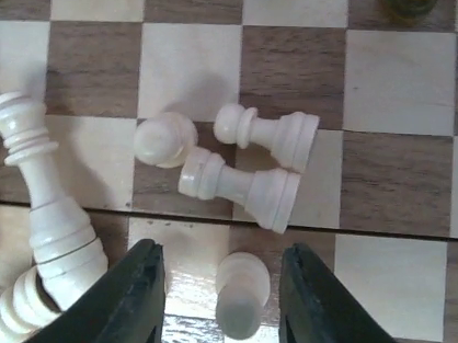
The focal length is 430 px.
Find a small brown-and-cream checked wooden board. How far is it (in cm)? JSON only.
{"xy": [434, 199], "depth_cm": 12.0}
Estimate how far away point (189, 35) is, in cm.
13.0
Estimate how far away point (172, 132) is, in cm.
10.6
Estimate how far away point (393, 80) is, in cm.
12.3
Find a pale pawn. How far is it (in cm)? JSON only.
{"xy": [288, 136], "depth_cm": 11.2}
